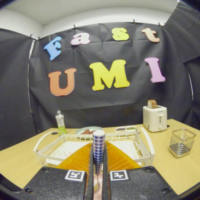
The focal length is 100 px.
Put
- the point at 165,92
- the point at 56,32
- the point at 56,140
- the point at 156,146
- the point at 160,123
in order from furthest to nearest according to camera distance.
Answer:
the point at 56,32 → the point at 165,92 → the point at 160,123 → the point at 56,140 → the point at 156,146

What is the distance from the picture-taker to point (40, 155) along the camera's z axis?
263mm

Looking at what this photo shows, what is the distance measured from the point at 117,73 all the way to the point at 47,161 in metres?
0.900

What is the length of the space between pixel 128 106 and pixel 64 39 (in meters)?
1.113

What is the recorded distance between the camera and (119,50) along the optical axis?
2.947 feet

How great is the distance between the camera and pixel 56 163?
10.50 inches

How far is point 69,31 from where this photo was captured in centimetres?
95.0

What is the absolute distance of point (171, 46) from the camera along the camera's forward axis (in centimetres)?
80.8

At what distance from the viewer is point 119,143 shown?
45.2 centimetres

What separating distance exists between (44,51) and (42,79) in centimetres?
43.0

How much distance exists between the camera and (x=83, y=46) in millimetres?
929

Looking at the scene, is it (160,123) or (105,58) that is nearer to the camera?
(160,123)

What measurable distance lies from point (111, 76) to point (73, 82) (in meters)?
0.358

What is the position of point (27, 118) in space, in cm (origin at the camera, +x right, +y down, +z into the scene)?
(-75.5, 21.4, 86.0)

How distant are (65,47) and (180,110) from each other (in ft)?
4.731

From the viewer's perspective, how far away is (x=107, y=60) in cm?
90.9

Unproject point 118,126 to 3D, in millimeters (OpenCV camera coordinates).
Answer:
(168, 267, 883)

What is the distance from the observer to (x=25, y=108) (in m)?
0.848

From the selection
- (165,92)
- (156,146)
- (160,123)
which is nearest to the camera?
(156,146)

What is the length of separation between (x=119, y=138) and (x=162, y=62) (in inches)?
36.66

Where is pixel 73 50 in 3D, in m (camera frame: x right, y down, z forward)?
(-0.273, -0.606, 0.937)

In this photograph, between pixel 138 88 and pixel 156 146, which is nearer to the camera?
pixel 156 146

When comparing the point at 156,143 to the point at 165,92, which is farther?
the point at 165,92
